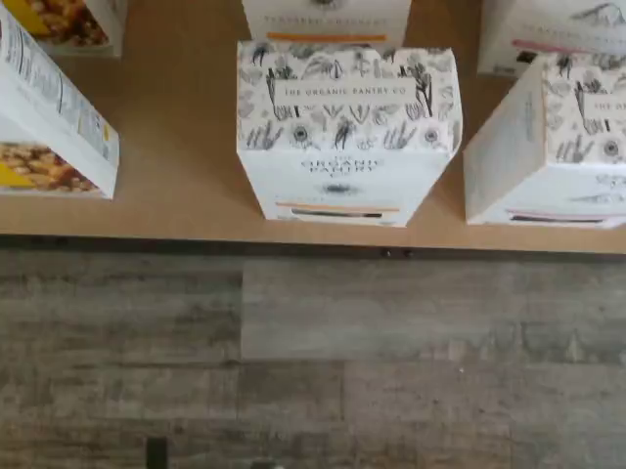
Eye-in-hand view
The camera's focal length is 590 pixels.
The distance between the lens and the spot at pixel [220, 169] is 50.8 cm.
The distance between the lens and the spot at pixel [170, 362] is 55.0 cm.
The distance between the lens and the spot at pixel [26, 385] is 54.6 cm.
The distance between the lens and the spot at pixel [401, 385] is 54.5 cm.
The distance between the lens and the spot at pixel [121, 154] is 50.9 cm.
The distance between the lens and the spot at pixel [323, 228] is 50.0 cm.
